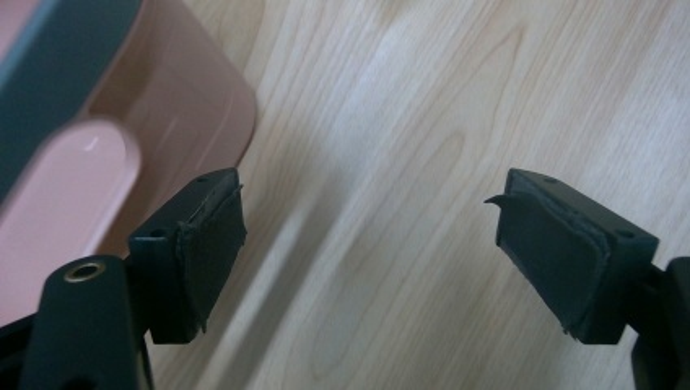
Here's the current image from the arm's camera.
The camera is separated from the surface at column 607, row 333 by 0.070 m.
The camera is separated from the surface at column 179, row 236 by 0.071 m.
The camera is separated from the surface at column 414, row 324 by 0.123 m.
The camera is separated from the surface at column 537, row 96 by 0.129 m.
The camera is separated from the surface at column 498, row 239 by 0.117 m.
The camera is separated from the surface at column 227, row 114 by 0.136 m.
